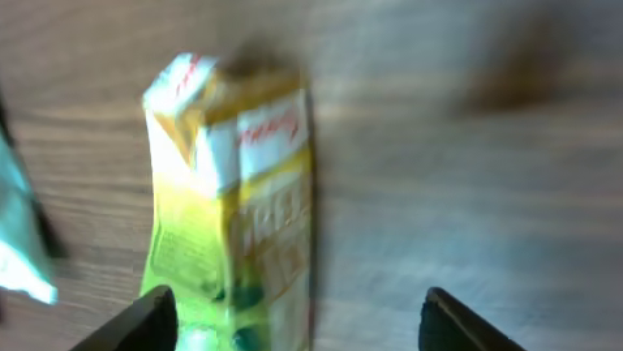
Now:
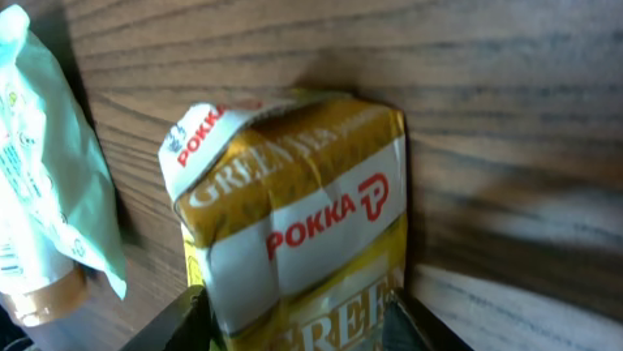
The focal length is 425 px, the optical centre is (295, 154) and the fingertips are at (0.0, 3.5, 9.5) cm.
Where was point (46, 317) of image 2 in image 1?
out of view
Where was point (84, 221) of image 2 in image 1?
[7, 230]
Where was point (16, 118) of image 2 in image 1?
out of view
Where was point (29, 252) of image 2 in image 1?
out of view
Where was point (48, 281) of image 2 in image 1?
out of view
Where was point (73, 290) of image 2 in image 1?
out of view
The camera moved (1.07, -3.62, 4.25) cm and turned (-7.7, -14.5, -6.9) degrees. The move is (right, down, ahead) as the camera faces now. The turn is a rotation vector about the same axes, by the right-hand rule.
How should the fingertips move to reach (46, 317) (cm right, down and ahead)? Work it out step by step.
In image 1: out of view, so can't triangulate
Depth: about 26.2 cm
Right of the camera: about -15.6 cm
Down from the camera: about 10.2 cm
From the fingertips = (right, down, depth) - fingertips = (-15.6, 10.2, 26.2) - (0.0, 3.5, 9.5) = (-15.6, 6.7, 16.7) cm
Between the fingers? no
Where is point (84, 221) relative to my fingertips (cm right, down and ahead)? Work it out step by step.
In image 1: (7, 230)
Lens distortion: small
Without the rotation = (7, 230) rotated by (7.7, 14.5, 6.9) degrees = (142, 142)
Disparity in y = 142 - 221 = -79 px
Pixels from centre = 142 - 154 = -12 px
Depth = (focal length * move down - pixels from centre * move ahead) / disparity = (425 * (-3.62) - (-12) * 4.25) / (-79) = (-1538.5 - (-51)) / (-79) = -1487.5 / (-79) = 18.8 cm
Right of the camera = (x - centre x) * depth / focal length = (84 - 295) * 18.8 / 425 = -9.3 cm
Down from the camera = (y - centre y) * depth / focal length = (221 - 154) * 18.8 / 425 = 3.0 cm
From the fingertips = (right, down, depth) - fingertips = (-9.3, 3.0, 18.8) - (0.0, 3.5, 9.5) = (-9.3, -0.5, 9.3) cm
Between the fingers? no
